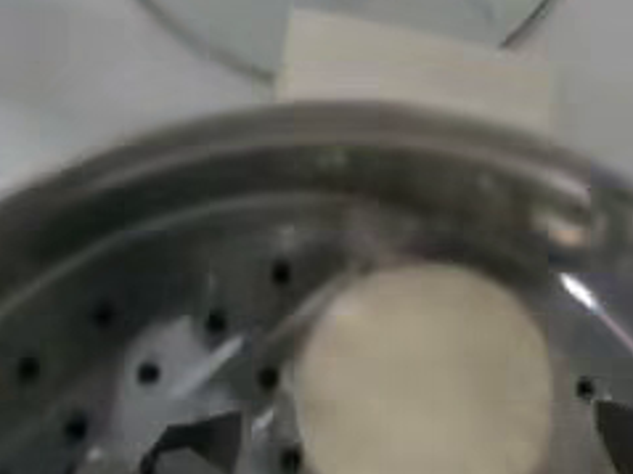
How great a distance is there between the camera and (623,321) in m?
0.259

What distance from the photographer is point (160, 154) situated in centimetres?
23.0

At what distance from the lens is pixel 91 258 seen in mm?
249

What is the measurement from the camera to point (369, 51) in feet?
0.767

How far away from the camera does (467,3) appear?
0.459 metres

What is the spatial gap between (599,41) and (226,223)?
0.985 feet

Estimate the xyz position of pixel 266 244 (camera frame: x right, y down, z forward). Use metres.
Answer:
(-0.014, 0.002, 0.263)

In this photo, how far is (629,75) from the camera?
469mm

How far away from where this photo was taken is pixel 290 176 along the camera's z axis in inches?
9.58

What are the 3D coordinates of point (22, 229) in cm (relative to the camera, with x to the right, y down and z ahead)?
(-8.1, -0.2, 25.0)

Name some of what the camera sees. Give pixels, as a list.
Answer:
- baozi [419, 385]

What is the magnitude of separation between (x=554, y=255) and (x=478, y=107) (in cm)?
5.8

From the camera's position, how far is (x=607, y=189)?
0.248m
